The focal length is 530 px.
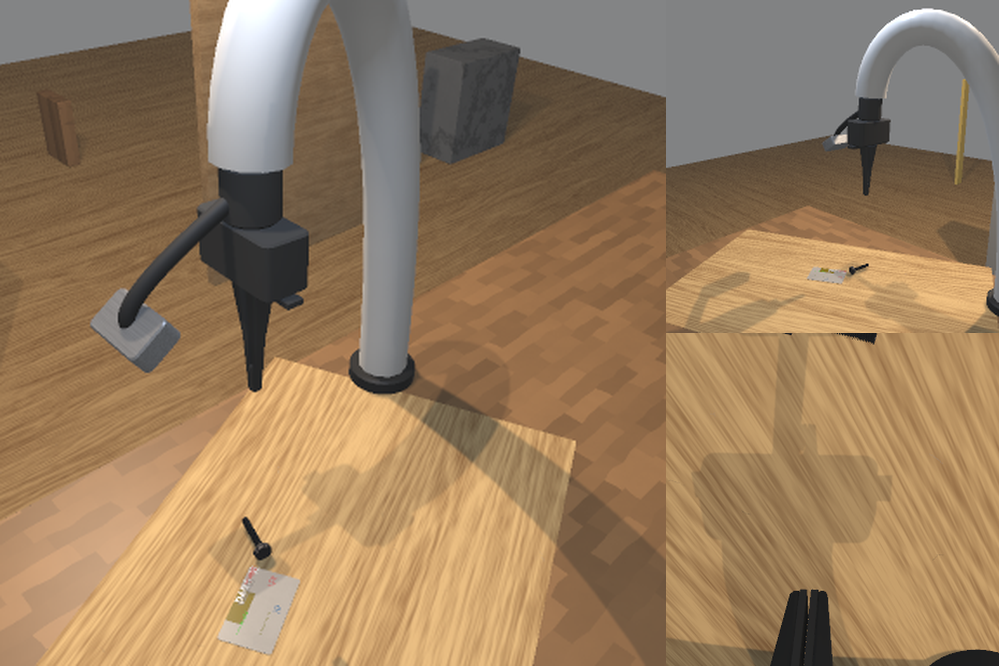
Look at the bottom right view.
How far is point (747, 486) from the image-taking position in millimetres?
354

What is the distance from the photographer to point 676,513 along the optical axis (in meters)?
0.370

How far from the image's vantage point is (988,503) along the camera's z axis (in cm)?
34.8

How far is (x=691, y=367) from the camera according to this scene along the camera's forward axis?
309 mm

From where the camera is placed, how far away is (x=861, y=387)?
0.309m

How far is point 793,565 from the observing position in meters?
0.390

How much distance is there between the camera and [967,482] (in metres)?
0.341

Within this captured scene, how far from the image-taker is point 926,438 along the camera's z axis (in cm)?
32.5

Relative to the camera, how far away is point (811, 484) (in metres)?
0.349

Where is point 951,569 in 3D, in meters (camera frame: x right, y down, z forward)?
(0.086, 0.051, 0.383)

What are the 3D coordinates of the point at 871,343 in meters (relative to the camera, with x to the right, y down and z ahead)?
(0.021, -0.084, 0.284)

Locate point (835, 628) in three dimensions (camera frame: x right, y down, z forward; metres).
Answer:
(0.002, 0.103, 0.426)
